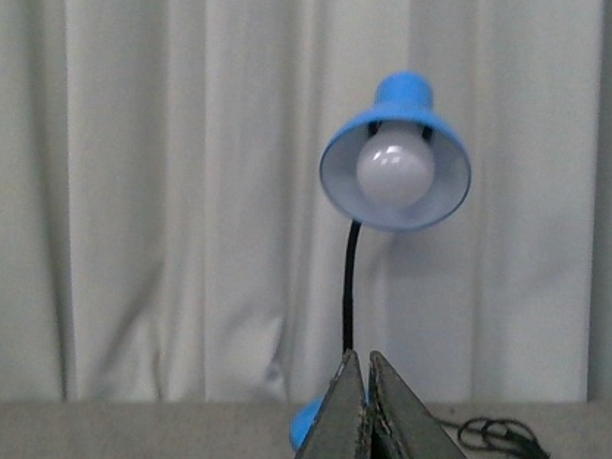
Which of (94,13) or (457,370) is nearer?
(94,13)

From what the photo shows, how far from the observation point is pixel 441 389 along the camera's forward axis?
0.67 metres

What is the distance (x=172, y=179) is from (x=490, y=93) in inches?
14.64

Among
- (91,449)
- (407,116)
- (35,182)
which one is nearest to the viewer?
(407,116)

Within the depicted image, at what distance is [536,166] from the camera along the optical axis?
0.63 m

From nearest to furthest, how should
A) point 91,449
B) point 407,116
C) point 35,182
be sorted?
point 407,116 < point 91,449 < point 35,182

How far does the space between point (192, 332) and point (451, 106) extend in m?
0.39

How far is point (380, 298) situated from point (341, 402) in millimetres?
572

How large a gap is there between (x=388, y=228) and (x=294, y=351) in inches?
9.97

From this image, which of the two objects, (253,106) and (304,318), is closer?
(253,106)

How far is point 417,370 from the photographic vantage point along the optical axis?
2.189 ft

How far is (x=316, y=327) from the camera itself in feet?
2.19

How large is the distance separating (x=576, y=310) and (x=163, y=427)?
0.47 m

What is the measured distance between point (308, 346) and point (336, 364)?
0.04m

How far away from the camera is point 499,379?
0.68 metres

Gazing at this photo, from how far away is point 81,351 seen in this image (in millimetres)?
679

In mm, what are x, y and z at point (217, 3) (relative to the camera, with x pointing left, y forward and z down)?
(88, 585, -227)

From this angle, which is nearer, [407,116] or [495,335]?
[407,116]

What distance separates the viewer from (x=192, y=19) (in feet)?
2.07

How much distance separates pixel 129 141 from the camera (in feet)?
2.11

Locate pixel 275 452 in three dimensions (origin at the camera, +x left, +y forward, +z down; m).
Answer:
(0.031, 0.576, 0.222)

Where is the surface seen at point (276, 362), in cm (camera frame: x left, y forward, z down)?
(3.4, 67.5, 15.5)

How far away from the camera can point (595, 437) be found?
58.6 centimetres
